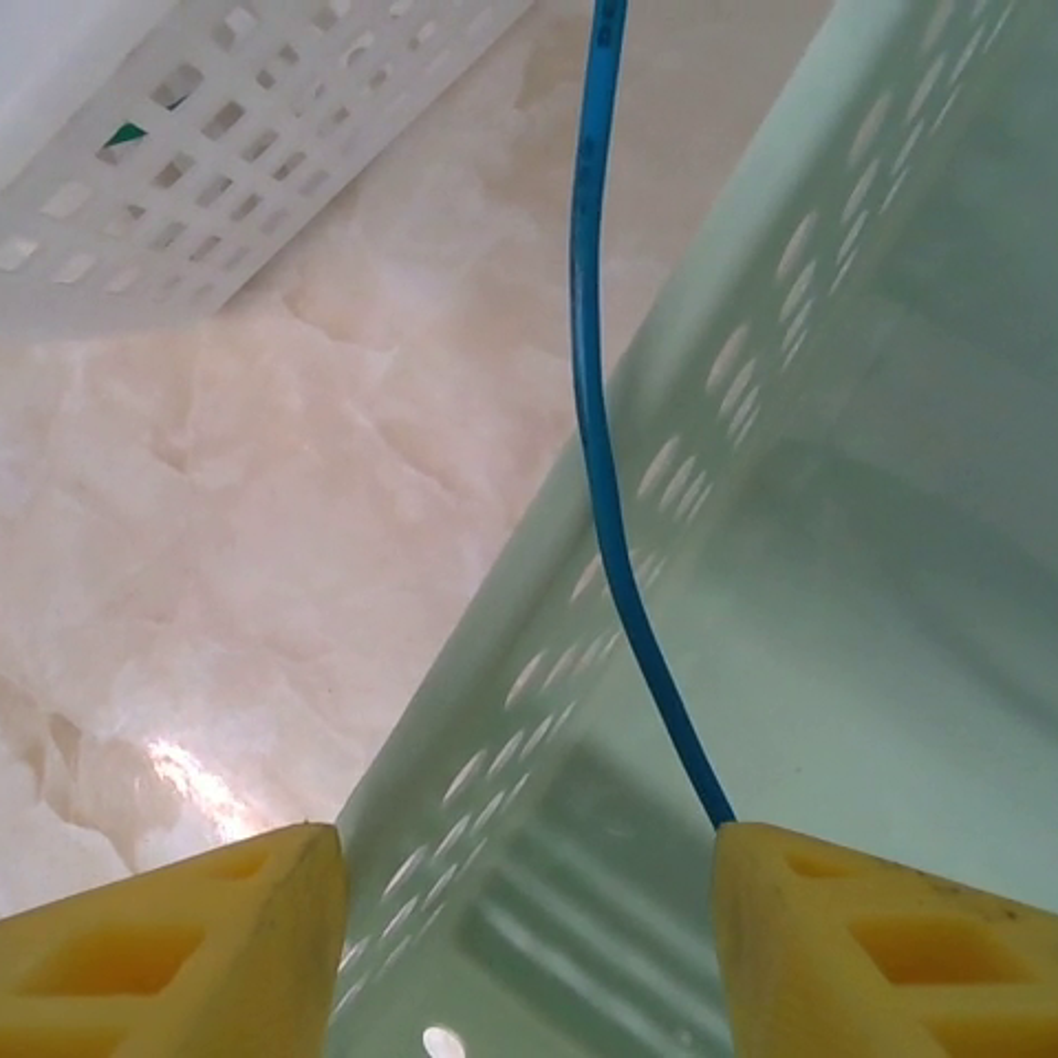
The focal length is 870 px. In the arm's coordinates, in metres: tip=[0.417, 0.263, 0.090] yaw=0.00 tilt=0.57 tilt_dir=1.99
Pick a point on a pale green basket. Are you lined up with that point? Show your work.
Pale green basket: at (922, 384)
Going straight down, the gripper lands at: (623, 747)
Offset right in the picture: about 0.055 m
Offset up in the picture: about 0.066 m
Picture right, in the arm's axes = (cos(yaw), sin(yaw)) = (cos(0.00), sin(0.00)) = (1.000, 0.000)
Picture up, in the arm's axes = (-sin(yaw), cos(yaw)) = (0.000, 1.000)
Move = offset right * picture right + offset up * picture up = 0.055 * (1.000, 0.000) + 0.066 * (0.000, 1.000) = (0.055, 0.066) m
Goal = tip + move = (0.417, 0.263) + (0.055, 0.066) = (0.472, 0.329) m
Length of the move = sqrt(0.055^2 + 0.066^2) = 0.086 m
Lined up (within 0.02 m)? 0.086 >= 0.02, so no
